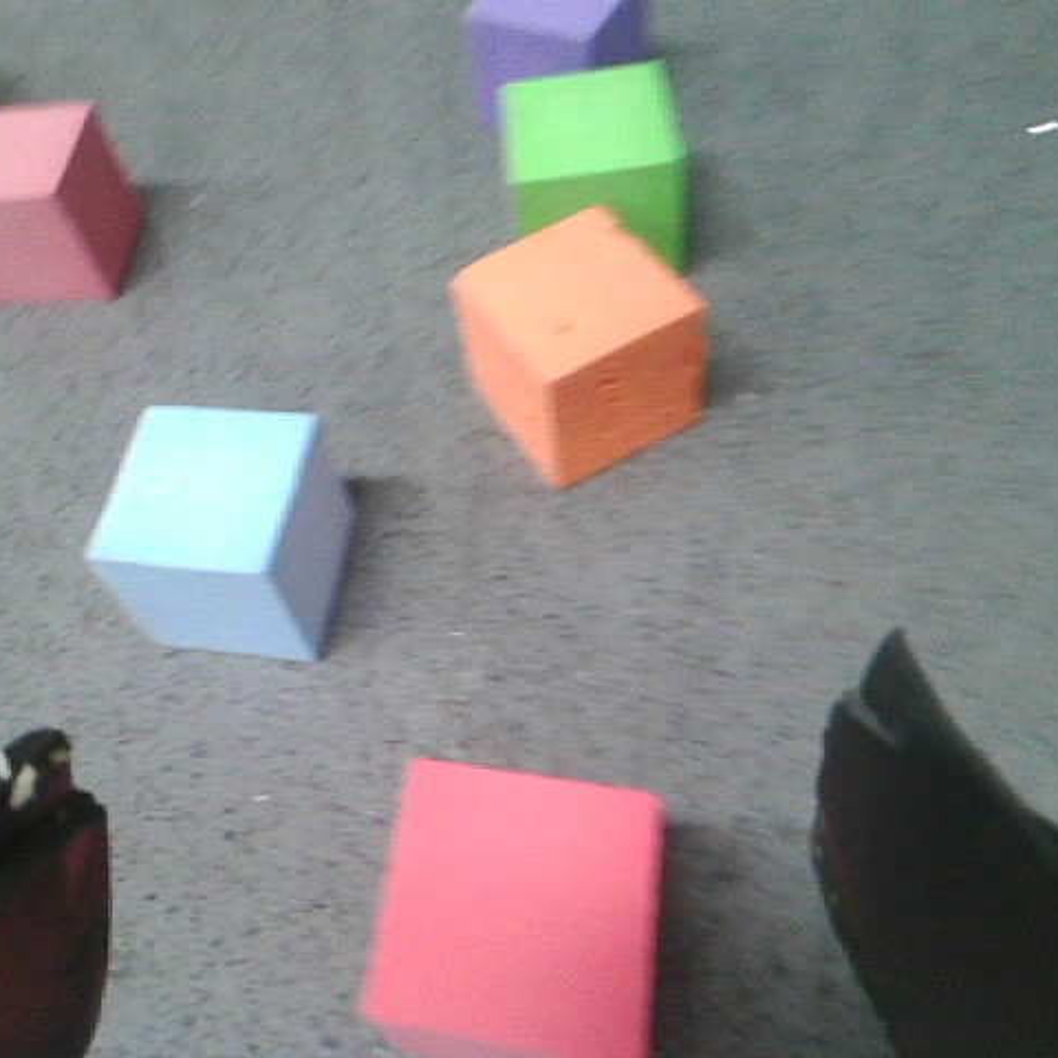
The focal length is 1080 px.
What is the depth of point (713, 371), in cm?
40.9
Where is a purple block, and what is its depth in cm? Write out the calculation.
Position in the image: (521, 38)
Endpoints: (473, 63), (649, 50)
Size in the image = √((649 − 473)² + (63 − 50)²) = 176 px
Actual size ≈ 7.7 cm
Depth = focal length × actual size ÷ size in the image = 1080 × 7.7 ÷ 176 = 47.2 cm
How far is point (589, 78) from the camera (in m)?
0.423
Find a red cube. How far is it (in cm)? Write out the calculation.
Position in the image: (521, 891)
Endpoints: (381, 901), (656, 941)
Size in the image = √((656 − 381)² + (941 − 901)²) = 278 px
Actual size ≈ 6.3 cm
Depth = focal length × actual size ÷ size in the image = 1080 × 6.3 ÷ 278 = 24.5 cm
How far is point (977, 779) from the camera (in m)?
0.094
